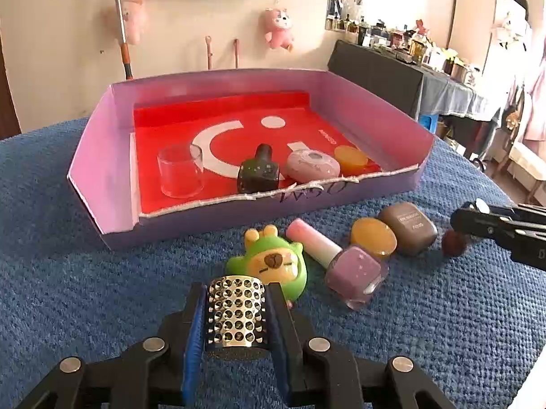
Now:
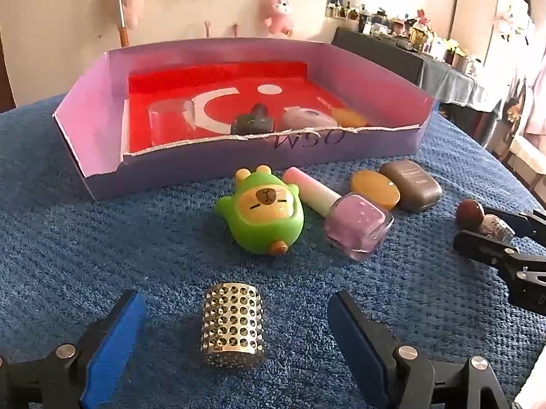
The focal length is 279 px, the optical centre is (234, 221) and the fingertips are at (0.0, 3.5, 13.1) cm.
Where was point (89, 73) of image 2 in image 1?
[96, 112]
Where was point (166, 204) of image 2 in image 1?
[180, 256]
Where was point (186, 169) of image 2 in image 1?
[197, 225]
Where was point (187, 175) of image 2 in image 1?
[198, 230]
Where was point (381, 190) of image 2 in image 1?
[379, 238]
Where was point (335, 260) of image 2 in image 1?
[333, 310]
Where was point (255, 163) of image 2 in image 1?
[262, 215]
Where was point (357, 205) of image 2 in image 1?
[356, 259]
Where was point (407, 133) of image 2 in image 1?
[406, 174]
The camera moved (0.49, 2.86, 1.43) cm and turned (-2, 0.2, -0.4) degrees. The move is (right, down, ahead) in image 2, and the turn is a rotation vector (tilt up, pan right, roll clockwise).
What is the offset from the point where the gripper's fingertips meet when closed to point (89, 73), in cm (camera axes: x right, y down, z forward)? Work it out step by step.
In image 1: (96, 112)
Lens distortion: too large to triangulate
Estimated depth ≈ 20.3 cm
Right of the camera ≈ -13.2 cm
Down from the camera ≈ -13.5 cm
From the fingertips = (right, down, depth) − fingertips = (-13.2, -13.5, 20.3) − (0.0, 3.5, 13.1) = (-13.2, -17.0, 7.2) cm
Is that point where the fingertips would close? no
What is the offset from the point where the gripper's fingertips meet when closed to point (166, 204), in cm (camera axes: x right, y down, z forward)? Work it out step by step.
In image 1: (180, 256)
Lens distortion: small
Without the rotation = (180, 256) rotated by (2, -0.2, 0.4) degrees = (179, 246)
Disparity in y = 246 − 204 = 42 px
Pixels from centre = 246 − 221 = 25 px
Depth = (focal length × move down − pixels from centre × move ahead) / disparity = (279 × 2.86 − 25 × 1.43) / 42 = (797.94 − 35.75) / 42 = 762.19 / 42 = 18.1 cm
Right of the camera = (x − centre x) × depth / focal length = (166 − 234) × 18.1 / 279 = -4.4 cm
Down from the camera = (y − centre y) × depth / focal length = (204 − 221) × 18.1 / 279 = -1.1 cm
From the fingertips = (right, down, depth) − fingertips = (-4.4, -1.1, 18.1) − (0.0, 3.5, 13.1) = (-4.4, -4.6, 5.0) cm
Is that point where the fingertips would close? no
